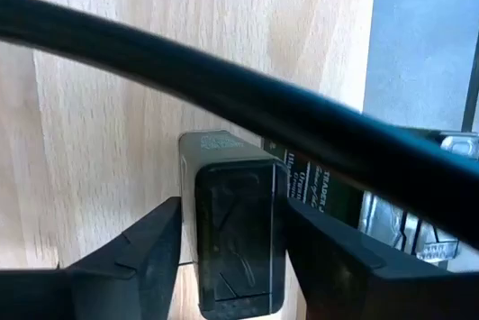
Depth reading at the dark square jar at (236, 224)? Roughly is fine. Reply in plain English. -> Roughly 10 cm from the viewpoint.
